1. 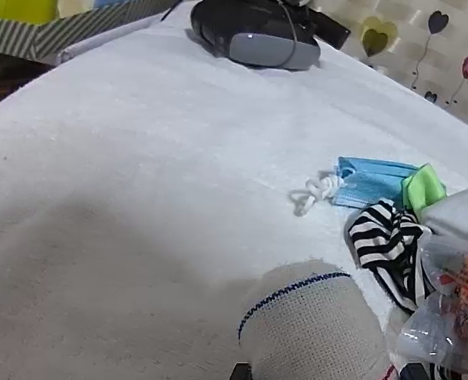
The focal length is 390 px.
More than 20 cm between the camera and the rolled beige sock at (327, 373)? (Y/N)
N
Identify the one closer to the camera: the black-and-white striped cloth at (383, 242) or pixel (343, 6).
black-and-white striped cloth at (383, 242)
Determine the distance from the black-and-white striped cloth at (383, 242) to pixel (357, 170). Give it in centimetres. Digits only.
4.9
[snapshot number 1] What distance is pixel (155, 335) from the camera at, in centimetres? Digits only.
14.4
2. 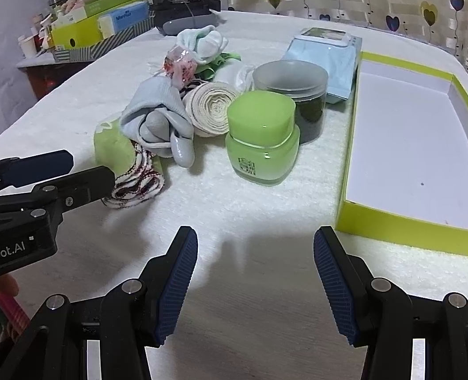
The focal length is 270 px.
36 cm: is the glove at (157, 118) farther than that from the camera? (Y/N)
N
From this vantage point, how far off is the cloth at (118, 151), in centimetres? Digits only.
21.5
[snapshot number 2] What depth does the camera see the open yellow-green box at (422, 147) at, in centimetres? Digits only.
22.1
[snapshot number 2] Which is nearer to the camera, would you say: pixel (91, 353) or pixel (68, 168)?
pixel (91, 353)
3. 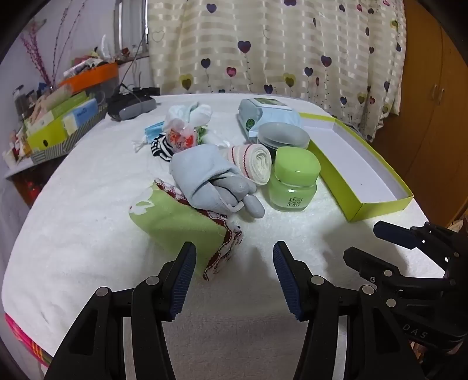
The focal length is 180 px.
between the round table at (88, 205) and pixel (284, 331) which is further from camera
round table at (88, 205)
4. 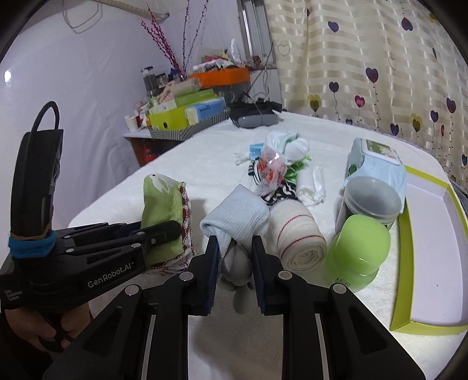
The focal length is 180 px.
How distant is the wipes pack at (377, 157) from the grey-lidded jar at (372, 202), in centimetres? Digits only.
8.7
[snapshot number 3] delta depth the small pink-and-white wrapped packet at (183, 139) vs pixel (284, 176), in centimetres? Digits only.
4.1
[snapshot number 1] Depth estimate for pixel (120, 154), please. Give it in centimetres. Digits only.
22.6
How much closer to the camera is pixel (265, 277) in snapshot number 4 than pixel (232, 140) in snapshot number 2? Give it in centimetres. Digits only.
12.5
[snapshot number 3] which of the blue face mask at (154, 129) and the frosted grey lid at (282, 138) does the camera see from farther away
blue face mask
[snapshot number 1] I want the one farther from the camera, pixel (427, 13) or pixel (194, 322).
pixel (427, 13)
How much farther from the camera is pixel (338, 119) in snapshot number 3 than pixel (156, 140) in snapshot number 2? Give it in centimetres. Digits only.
62.7
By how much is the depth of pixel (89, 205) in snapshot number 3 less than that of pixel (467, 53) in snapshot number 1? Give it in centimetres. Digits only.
40.2
